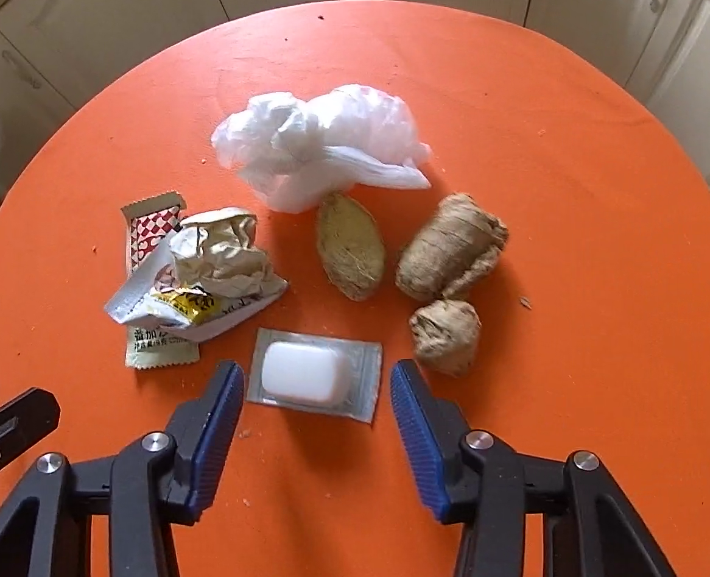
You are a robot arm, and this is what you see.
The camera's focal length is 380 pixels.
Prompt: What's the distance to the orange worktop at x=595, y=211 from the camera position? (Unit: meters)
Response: about 0.148 meters

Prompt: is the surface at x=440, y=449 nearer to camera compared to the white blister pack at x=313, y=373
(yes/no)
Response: yes

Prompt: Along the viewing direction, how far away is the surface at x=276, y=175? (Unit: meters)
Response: about 0.133 meters

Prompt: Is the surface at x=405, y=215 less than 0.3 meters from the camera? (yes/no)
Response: yes

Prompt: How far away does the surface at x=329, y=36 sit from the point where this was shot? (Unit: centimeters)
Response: about 19.3 centimeters

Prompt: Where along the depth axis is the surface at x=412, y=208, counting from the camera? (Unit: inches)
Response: about 6.2 inches

